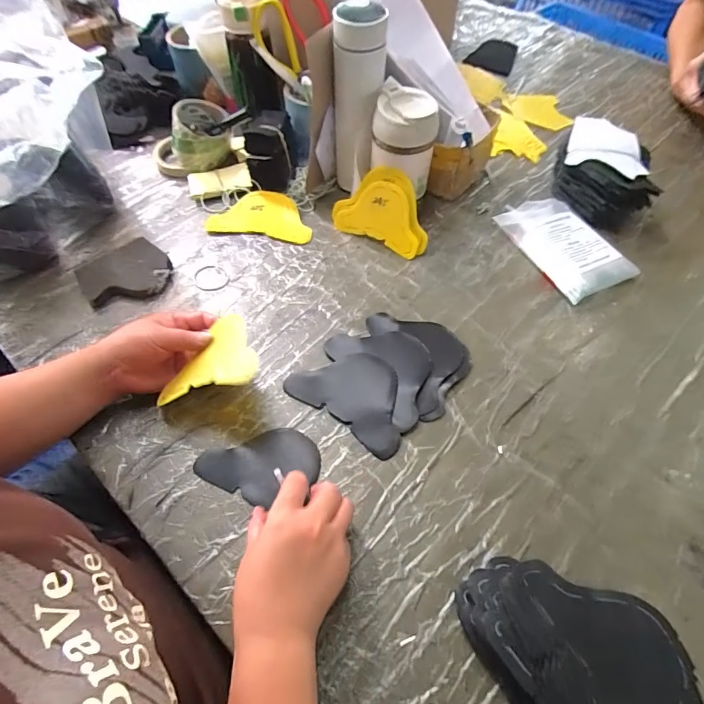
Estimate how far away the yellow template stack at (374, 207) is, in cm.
58.5
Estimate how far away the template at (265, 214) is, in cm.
64.2
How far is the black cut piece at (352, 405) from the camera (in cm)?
47.8
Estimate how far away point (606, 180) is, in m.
0.590
